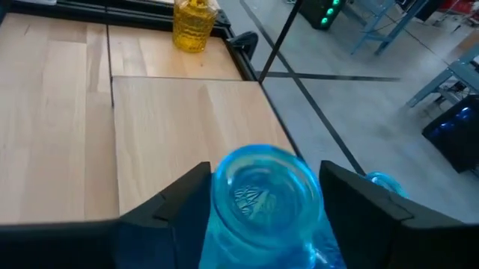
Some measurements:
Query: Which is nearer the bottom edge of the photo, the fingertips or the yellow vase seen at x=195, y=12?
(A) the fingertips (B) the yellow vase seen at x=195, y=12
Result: A
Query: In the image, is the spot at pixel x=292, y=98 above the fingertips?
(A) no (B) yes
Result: B
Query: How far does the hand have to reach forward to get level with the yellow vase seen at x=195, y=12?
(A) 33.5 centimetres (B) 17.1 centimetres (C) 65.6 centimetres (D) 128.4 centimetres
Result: A
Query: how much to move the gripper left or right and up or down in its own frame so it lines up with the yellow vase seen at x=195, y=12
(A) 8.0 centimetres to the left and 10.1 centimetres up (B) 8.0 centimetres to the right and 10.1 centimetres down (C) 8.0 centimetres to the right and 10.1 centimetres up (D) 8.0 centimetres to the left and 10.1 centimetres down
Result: A
